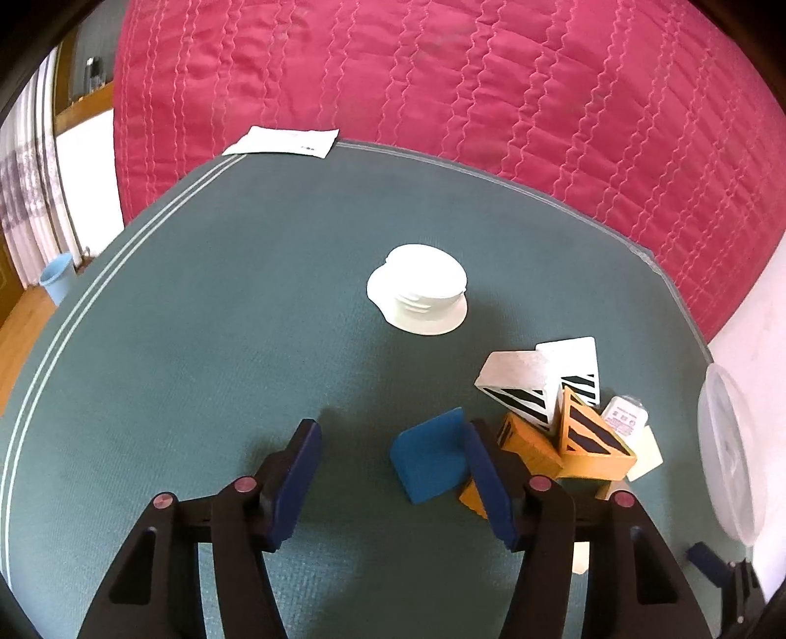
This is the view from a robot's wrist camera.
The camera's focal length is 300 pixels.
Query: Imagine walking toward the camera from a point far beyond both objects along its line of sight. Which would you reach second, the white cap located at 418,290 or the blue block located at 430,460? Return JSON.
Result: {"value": "the blue block"}
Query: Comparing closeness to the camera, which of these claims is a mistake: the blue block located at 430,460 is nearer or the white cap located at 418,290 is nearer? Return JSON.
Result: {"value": "the white cap is nearer"}
